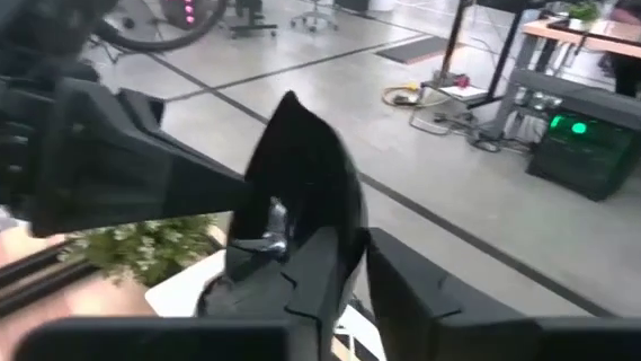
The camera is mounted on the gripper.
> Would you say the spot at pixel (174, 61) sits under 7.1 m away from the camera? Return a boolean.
True
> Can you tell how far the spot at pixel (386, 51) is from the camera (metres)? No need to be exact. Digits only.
4.4
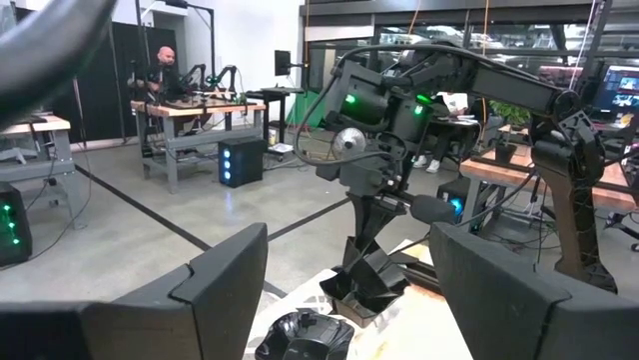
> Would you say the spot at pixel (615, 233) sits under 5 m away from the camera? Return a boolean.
True
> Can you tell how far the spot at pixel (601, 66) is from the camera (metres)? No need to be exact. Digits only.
2.6
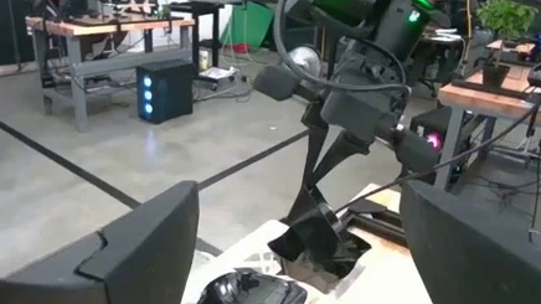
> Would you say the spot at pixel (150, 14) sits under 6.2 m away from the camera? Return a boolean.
True
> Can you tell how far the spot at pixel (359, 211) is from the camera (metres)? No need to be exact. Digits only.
0.8
